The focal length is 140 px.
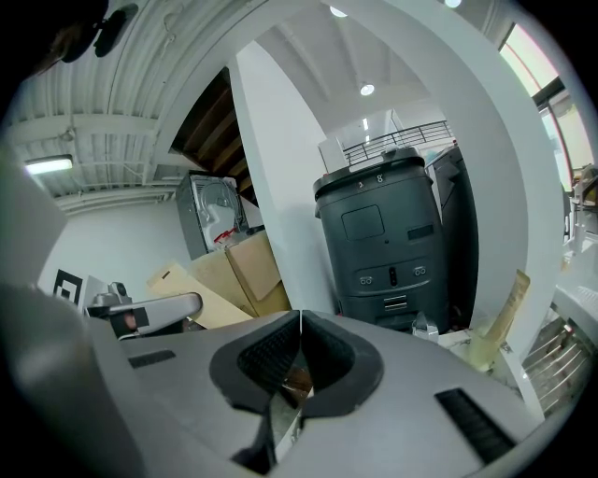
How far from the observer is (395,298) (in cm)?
52.7

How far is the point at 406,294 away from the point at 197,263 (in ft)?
3.389

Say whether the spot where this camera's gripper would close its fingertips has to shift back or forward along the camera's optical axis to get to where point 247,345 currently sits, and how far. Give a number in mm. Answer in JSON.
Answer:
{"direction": "back", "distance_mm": 53}

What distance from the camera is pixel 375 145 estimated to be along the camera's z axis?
4311mm

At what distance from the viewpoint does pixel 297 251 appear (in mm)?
712

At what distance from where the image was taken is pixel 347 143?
4673mm

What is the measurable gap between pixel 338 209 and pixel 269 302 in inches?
21.05

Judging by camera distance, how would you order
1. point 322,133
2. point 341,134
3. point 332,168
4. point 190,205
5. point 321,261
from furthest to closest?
point 341,134
point 322,133
point 332,168
point 190,205
point 321,261

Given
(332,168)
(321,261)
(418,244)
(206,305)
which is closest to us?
(206,305)

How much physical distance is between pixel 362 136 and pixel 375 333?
6315mm

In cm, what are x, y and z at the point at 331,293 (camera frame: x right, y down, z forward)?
(21.9, 38.9, 97.3)

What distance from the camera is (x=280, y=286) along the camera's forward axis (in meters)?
0.701

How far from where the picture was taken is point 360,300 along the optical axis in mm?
603

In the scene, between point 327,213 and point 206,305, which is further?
point 327,213

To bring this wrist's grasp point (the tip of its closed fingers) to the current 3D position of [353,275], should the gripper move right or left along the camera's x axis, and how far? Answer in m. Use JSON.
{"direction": "right", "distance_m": 0.245}

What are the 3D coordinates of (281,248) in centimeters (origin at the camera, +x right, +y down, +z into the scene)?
(-9.0, 4.1, 65.4)

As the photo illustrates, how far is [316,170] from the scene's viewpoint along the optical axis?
1.337 metres

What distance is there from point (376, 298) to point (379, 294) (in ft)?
0.082

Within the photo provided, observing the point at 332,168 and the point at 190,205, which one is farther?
the point at 332,168

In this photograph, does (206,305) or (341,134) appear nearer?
(206,305)

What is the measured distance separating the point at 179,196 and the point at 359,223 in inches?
67.92

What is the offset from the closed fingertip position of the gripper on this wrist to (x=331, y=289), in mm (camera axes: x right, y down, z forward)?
(228, 312, 880)

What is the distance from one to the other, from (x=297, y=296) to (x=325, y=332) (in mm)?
642

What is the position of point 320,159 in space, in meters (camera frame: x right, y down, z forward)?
(0.255, -1.031, 1.643)

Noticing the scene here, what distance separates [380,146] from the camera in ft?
13.394

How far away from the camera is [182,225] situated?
1.281 metres

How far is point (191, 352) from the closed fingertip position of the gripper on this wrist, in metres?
0.077
